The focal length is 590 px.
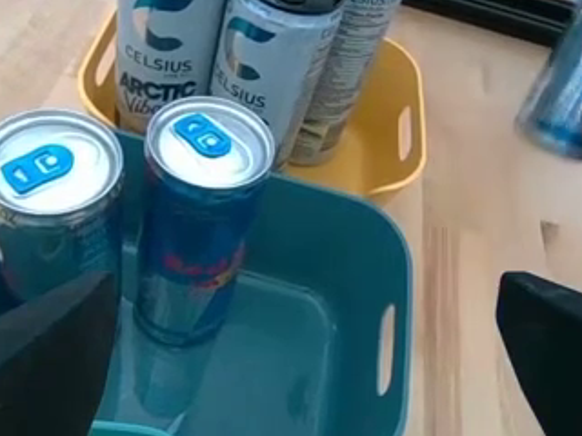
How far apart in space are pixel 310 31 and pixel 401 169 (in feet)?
0.40

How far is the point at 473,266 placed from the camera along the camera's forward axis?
41.3cm

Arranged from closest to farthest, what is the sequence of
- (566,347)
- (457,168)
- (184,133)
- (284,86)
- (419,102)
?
(566,347), (184,133), (284,86), (419,102), (457,168)

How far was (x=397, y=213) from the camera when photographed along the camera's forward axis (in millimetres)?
426

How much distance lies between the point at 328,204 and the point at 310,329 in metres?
0.08

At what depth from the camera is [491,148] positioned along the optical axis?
19.56 inches

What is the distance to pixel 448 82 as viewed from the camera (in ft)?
1.77

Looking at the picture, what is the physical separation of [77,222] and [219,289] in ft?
0.30

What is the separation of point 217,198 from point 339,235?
116mm

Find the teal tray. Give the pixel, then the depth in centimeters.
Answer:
(297, 355), 33.7 centimeters

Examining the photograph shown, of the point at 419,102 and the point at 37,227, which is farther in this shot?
the point at 419,102

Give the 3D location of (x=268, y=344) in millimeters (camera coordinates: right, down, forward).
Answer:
(-13, 71, 337)

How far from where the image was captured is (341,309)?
0.35m

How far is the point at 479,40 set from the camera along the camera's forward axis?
597 mm

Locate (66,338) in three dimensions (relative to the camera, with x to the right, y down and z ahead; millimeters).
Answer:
(-32, 17, 83)

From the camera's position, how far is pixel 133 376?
30.8 cm

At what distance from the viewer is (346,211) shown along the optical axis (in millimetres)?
319

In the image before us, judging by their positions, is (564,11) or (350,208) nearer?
(350,208)
